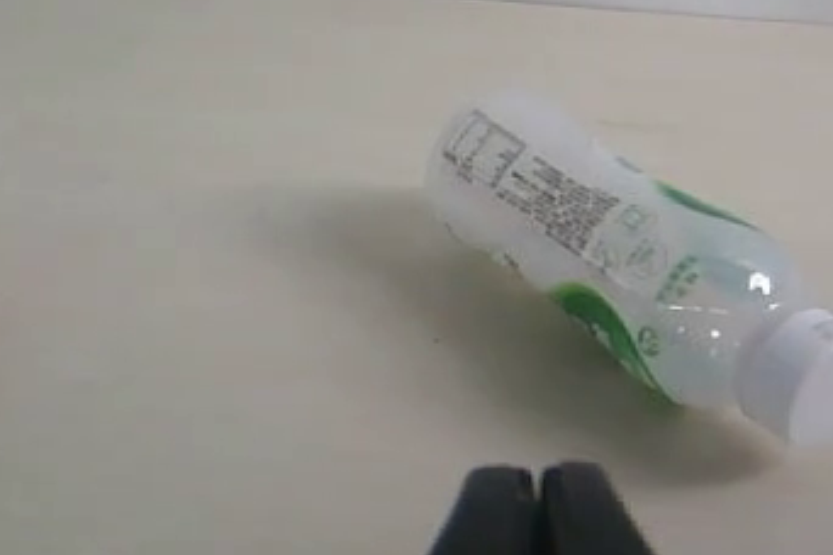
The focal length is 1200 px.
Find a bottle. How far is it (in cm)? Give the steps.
Pixel: (680, 286)
Endpoints: (604, 345), (693, 197)
Size in the image = √((693 - 604)² + (345 - 197)²) = 173 px
Real size ≈ 5.6 cm
Distance = focal length · real size / size in the image = 1200 · 5.6 / 173 = 38.8 cm
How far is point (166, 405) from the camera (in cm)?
40.9
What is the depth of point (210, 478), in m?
0.382
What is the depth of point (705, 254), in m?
0.364
